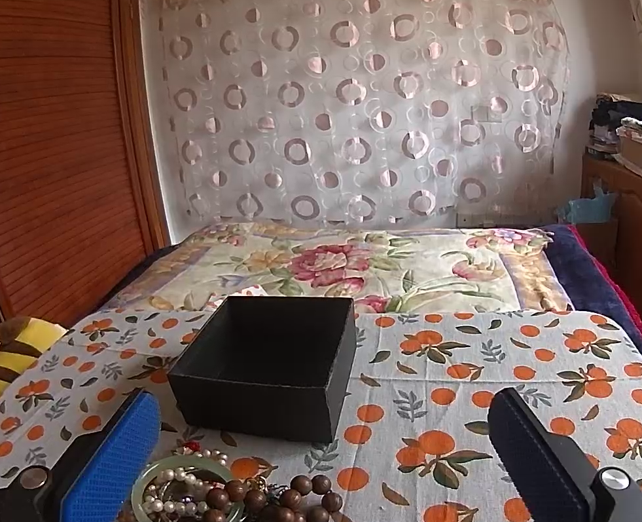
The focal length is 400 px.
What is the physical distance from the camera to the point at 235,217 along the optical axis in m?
2.39

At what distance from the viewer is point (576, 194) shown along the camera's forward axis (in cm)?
193.8

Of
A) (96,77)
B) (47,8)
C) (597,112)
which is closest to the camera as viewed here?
(47,8)

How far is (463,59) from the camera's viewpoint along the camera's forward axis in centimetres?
182.7

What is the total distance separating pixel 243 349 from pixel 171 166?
7.278ft

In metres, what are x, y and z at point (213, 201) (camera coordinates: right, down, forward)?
(-0.650, -0.365, 2.374)

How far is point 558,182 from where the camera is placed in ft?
6.37

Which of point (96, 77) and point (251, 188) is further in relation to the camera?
point (251, 188)

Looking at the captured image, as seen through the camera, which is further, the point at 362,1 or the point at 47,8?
the point at 362,1

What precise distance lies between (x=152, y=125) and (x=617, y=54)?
2.79 meters

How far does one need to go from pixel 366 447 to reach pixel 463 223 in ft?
6.79

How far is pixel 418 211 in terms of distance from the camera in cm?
219.5

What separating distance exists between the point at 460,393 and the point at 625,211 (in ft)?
5.82

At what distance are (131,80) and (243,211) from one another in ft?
3.89

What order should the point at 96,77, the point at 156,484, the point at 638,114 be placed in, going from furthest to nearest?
the point at 638,114 → the point at 96,77 → the point at 156,484

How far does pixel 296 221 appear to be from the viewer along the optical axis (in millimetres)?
2340

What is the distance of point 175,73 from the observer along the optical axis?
2.11 m

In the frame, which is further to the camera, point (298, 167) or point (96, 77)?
point (298, 167)

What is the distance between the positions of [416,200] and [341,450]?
2027 millimetres

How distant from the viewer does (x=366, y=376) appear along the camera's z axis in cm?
34.8

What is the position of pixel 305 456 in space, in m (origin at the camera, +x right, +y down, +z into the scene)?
(-0.011, 0.142, 0.270)

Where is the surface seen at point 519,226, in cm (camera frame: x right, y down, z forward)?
(110.8, -20.0, 205.4)

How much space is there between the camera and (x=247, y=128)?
2180mm
